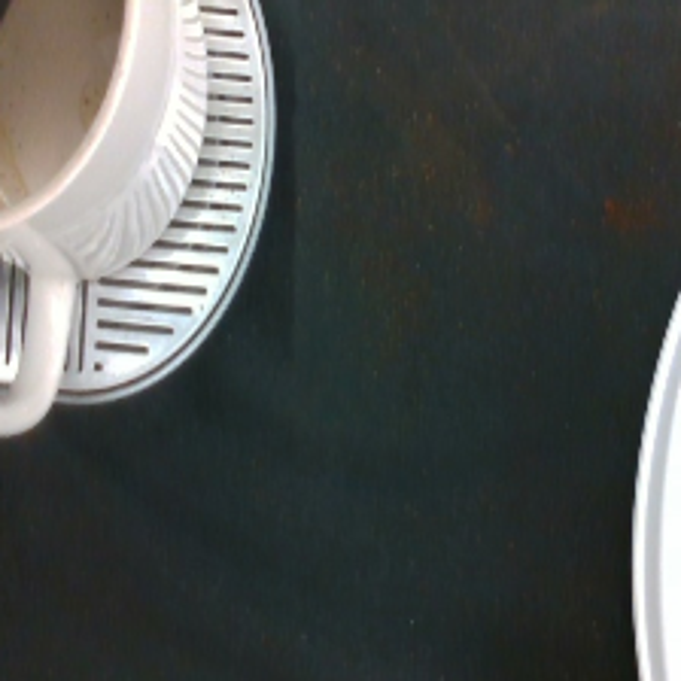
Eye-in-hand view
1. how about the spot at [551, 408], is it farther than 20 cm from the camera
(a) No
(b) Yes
b
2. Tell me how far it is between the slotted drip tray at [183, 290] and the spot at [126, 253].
2.6 cm.
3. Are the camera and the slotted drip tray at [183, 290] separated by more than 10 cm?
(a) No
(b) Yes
b
